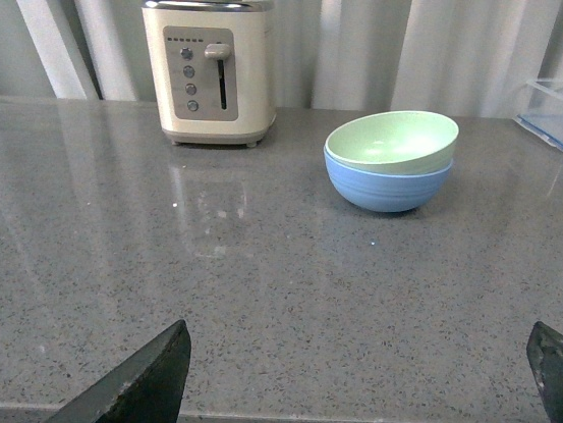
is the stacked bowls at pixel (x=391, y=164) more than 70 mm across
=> Yep
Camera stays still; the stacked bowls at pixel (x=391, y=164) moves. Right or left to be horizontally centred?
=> Left
